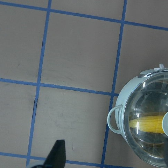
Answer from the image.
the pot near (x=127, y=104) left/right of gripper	right
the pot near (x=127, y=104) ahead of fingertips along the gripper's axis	23.8 centimetres
